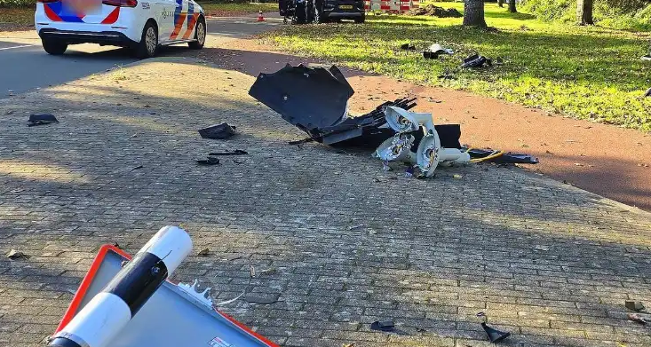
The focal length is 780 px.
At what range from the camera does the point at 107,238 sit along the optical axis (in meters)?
4.54

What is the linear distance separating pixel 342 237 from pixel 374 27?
2437 centimetres

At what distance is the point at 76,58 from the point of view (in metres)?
14.9

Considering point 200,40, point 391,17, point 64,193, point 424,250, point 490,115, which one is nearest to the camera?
point 424,250

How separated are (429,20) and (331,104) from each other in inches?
1200

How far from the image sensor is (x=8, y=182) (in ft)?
18.5

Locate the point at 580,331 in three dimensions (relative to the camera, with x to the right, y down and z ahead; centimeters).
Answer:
(113, 70, 351)

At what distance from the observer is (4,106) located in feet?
28.8

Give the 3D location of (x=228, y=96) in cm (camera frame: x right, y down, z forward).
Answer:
(-129, -103, 1031)

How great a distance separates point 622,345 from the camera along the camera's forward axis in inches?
133

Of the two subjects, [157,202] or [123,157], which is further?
[123,157]

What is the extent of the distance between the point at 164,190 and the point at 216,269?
1669 millimetres

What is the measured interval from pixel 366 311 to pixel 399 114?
10.0ft

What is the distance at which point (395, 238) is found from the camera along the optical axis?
4.77 m

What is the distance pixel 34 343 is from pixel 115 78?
28.1 feet

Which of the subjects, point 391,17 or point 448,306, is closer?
point 448,306

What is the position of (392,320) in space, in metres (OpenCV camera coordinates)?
(0.30, 0.67, 3.56)

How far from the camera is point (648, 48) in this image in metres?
16.4

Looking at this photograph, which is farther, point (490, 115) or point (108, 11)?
point (108, 11)

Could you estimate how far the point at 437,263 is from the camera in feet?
14.3

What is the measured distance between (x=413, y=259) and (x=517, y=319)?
894 mm

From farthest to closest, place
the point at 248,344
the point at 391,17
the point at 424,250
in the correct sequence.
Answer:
the point at 391,17, the point at 424,250, the point at 248,344

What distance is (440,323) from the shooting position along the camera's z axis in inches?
140
